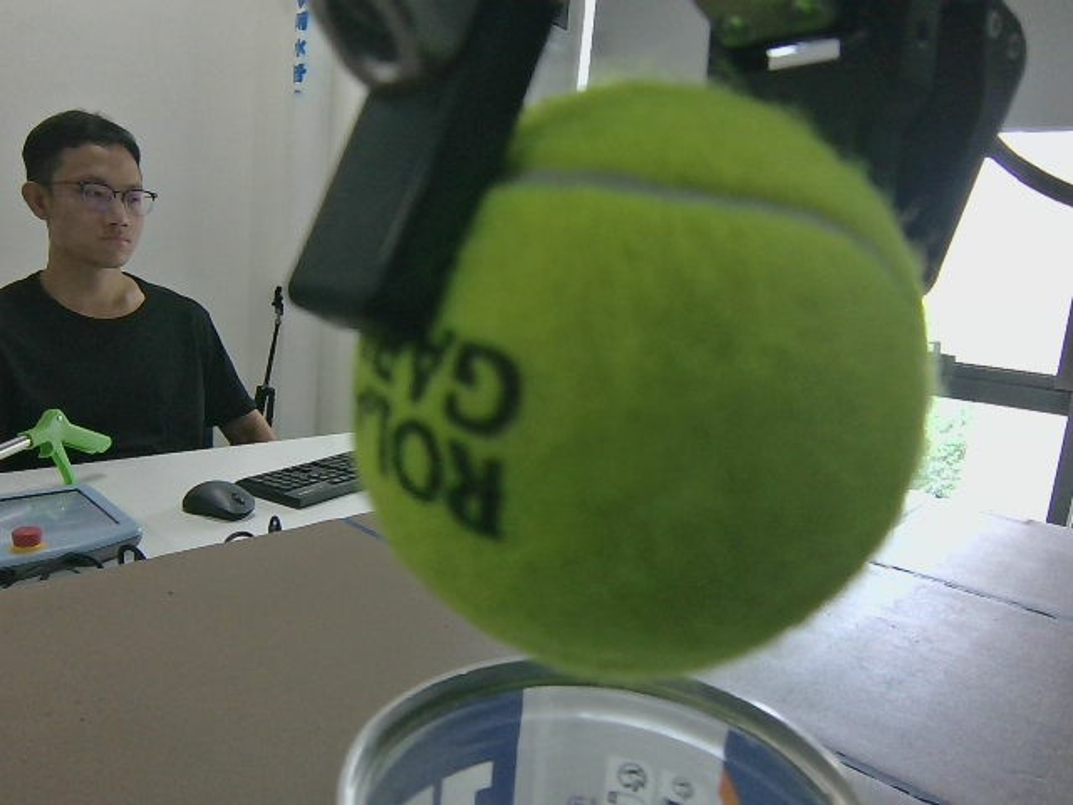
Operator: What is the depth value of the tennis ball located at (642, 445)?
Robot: Estimated at 10.3 centimetres.
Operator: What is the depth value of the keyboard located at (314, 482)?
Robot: Estimated at 124.3 centimetres.
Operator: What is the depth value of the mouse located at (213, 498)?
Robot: Estimated at 110.4 centimetres.
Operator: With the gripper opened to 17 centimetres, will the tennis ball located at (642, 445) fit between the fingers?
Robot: yes
